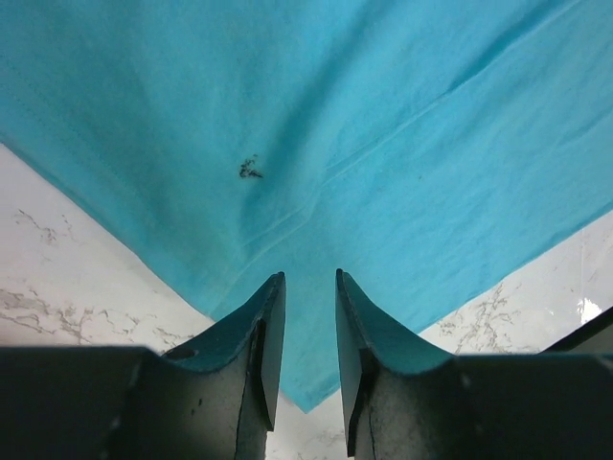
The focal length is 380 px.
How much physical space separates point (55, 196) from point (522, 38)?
0.23 metres

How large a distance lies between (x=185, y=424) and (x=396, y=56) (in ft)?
0.57

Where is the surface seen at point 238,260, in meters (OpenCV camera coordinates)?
(-0.040, 0.015, 0.203)

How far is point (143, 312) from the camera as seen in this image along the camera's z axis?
20.3cm

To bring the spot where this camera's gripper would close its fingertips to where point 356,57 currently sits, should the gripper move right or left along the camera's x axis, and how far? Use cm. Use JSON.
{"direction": "right", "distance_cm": 2.1}

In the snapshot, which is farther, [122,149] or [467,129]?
[467,129]

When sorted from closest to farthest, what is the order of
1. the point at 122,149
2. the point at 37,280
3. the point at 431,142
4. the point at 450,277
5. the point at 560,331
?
the point at 122,149, the point at 37,280, the point at 431,142, the point at 450,277, the point at 560,331

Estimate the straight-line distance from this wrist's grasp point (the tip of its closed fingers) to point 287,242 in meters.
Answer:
0.06

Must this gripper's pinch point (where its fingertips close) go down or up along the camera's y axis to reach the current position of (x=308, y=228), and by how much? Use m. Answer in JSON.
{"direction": "up", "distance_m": 0.020}

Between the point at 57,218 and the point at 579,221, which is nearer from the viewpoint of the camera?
the point at 57,218

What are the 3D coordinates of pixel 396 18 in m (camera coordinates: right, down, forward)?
(0.037, -0.094, 0.164)

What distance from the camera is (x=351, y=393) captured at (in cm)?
9.3

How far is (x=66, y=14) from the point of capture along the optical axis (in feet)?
0.41

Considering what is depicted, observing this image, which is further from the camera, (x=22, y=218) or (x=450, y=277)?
(x=450, y=277)

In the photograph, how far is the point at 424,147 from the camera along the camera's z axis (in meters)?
0.21

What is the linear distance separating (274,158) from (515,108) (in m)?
0.14

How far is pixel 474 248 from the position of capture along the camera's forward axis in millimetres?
266

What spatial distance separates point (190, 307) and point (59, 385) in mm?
188

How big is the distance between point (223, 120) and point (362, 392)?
12.8 centimetres

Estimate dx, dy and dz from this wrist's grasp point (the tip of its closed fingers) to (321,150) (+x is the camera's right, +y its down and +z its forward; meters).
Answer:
(0.006, -0.058, 0.036)

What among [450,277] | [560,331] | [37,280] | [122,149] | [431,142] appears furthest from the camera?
[560,331]

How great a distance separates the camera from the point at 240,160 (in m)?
0.17

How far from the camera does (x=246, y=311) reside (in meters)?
0.10

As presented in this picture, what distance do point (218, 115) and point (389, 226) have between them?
0.12 m

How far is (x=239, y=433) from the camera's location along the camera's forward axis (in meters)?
0.06

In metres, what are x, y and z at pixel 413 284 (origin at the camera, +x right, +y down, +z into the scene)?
(0.071, 0.037, 0.263)

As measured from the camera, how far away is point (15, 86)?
0.435 ft
